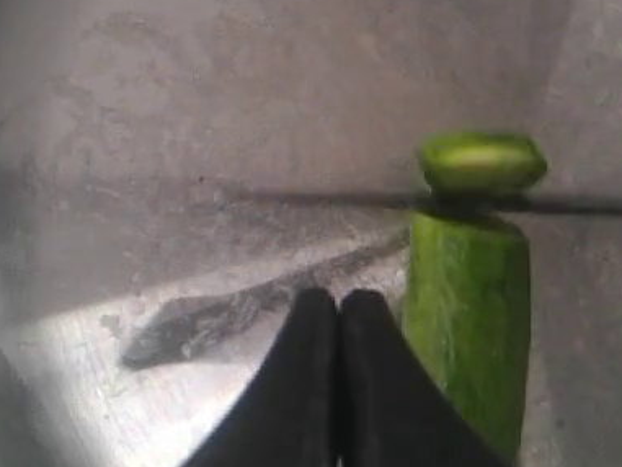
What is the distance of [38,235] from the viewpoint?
0.164m

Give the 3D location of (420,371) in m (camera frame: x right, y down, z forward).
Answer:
(0.012, 0.016, 0.094)

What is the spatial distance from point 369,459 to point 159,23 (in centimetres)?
11.2

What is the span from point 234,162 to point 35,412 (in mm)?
62

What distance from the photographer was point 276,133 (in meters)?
0.164

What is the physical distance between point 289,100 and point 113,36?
3.8 cm

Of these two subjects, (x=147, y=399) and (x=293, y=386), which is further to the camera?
(x=147, y=399)

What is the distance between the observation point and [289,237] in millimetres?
164

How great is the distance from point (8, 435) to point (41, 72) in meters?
0.071

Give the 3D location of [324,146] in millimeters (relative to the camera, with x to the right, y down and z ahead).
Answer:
(3, -18, 164)

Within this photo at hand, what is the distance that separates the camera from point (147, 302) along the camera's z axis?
0.164m

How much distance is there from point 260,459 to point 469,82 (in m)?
0.109

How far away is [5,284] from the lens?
0.164m

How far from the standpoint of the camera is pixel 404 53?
0.164 metres

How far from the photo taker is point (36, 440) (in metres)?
0.164

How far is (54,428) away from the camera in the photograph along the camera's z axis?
0.539 feet

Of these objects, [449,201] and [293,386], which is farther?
[449,201]

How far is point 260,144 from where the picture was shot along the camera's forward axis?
164mm

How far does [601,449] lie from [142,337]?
0.095 m

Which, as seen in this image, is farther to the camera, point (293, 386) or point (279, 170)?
point (279, 170)

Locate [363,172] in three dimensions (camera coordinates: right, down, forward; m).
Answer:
(0.011, -0.013, 0.164)
